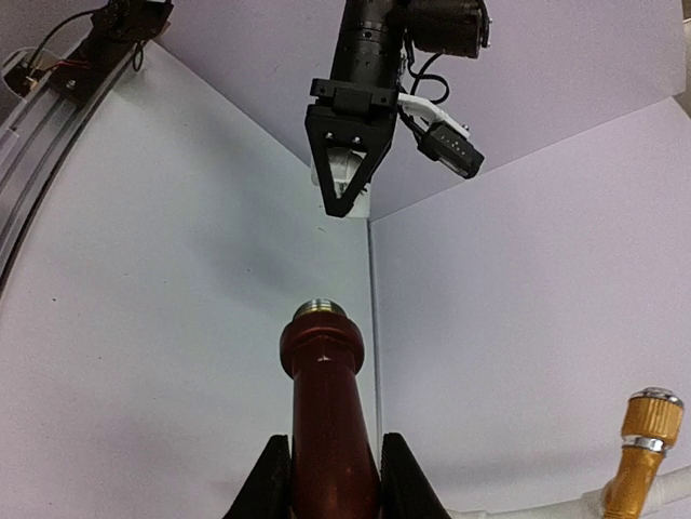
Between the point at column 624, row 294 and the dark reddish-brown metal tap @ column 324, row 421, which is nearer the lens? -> dark reddish-brown metal tap @ column 324, row 421
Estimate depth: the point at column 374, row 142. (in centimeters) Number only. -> 26.3
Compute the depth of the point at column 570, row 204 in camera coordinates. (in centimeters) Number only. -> 73.0
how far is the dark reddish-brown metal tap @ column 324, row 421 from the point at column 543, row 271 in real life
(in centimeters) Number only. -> 76.9
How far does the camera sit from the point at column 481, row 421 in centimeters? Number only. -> 65.5
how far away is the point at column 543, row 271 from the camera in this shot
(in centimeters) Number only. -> 71.4
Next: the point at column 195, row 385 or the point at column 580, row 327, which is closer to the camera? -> point at column 195, row 385
